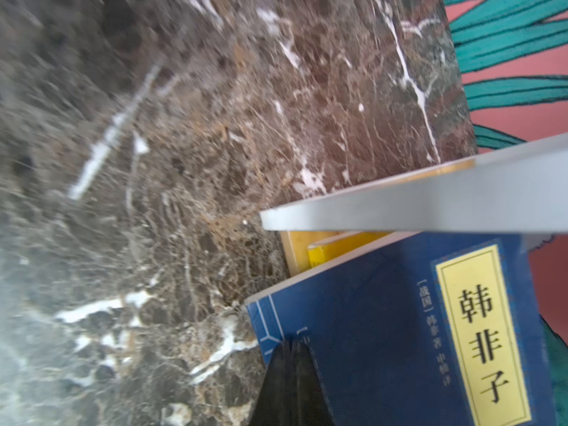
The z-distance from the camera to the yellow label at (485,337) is 11.6 cm.
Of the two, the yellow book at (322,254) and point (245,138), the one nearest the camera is the yellow book at (322,254).
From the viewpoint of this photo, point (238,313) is 15.2 cm away.
